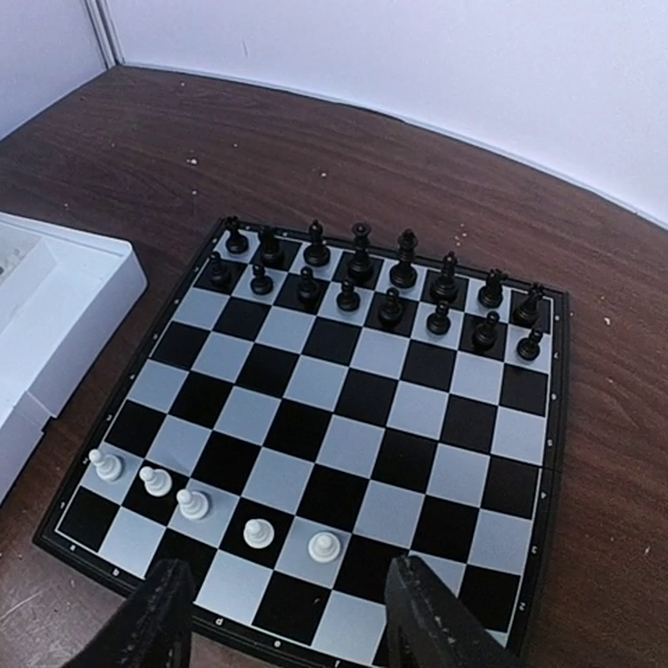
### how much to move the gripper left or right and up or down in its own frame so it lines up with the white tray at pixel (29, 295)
It's 222 millimetres left and 34 millimetres down.

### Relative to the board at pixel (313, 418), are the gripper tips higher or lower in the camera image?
The gripper tips are lower in the camera image.

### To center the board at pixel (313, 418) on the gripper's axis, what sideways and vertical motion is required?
Move 16 millimetres right and 67 millimetres down.

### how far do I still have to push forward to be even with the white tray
Estimated 288 millimetres.

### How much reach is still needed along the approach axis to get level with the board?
About 164 millimetres, forward only.

